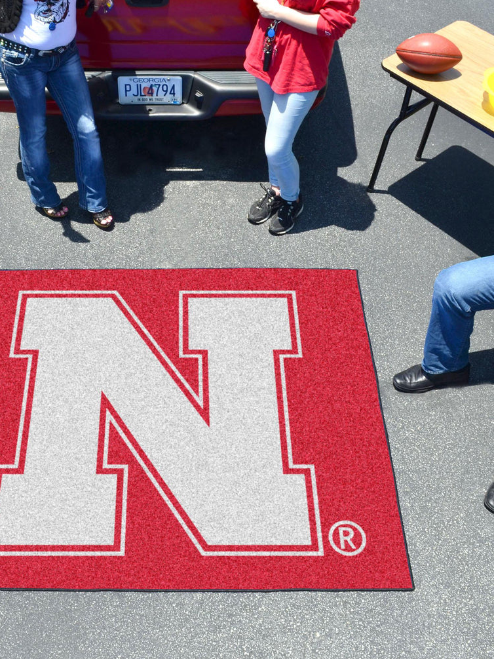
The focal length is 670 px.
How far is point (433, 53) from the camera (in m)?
3.326
